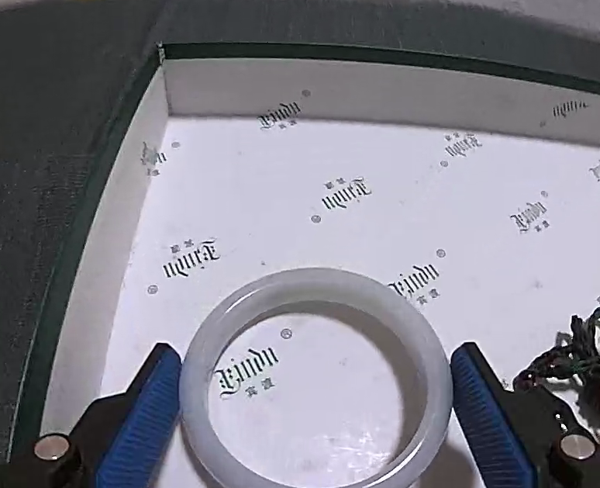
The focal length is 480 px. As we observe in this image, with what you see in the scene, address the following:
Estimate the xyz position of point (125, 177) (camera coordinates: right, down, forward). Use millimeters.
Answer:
(-57, -22, 148)

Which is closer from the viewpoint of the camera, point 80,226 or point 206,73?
point 80,226

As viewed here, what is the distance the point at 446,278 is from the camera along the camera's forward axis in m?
0.151

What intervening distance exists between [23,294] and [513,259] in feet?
0.554

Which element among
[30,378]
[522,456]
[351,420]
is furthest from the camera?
[351,420]

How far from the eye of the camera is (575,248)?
0.524ft

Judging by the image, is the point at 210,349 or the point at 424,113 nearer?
the point at 210,349

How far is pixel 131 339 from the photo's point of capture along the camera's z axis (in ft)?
0.439

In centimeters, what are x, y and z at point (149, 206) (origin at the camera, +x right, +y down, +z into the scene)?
(-5.3, -1.3, 16.3)

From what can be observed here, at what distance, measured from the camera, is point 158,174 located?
6.76 inches

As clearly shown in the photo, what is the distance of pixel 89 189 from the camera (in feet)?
0.422

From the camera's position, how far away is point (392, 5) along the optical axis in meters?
0.314

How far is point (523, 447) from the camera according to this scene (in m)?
0.069

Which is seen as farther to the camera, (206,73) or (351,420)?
(206,73)

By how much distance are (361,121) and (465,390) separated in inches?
4.94

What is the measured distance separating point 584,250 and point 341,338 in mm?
101

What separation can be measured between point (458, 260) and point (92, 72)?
21.8 cm

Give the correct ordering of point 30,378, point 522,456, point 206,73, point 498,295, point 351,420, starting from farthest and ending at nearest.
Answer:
point 206,73
point 498,295
point 351,420
point 30,378
point 522,456

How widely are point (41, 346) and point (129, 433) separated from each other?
40mm

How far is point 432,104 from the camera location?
0.608 feet

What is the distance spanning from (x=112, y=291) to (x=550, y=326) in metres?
0.140

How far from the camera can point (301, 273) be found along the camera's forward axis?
5.39 inches

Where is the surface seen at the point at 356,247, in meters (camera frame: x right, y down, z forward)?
(0.019, 0.001, 0.156)
